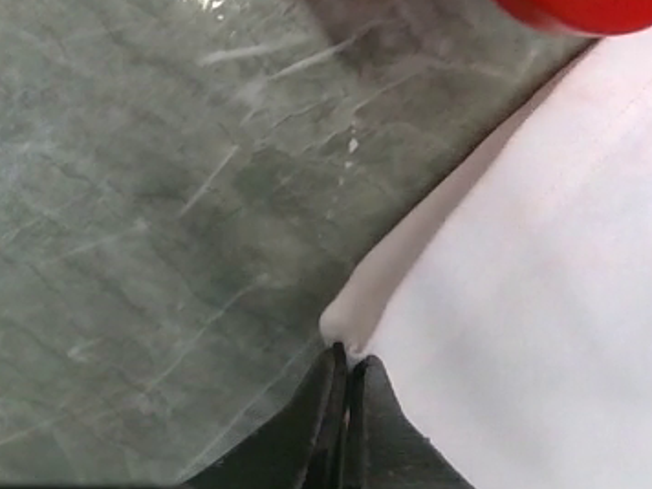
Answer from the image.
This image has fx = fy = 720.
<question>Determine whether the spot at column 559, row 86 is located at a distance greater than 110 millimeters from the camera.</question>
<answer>yes</answer>
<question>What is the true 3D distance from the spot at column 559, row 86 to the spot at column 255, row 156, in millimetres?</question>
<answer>Estimated: 79 millimeters.</answer>
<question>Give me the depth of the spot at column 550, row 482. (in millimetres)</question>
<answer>It's roughly 214 millimeters from the lens.</answer>
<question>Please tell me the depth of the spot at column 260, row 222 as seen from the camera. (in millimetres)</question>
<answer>It's roughly 172 millimeters from the lens.</answer>
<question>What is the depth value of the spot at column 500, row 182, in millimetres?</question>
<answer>Depth: 182 millimeters.</answer>
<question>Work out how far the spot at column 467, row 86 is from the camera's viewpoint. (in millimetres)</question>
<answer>176 millimeters or so.</answer>
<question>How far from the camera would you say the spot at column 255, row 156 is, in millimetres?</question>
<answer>Around 167 millimeters.</answer>
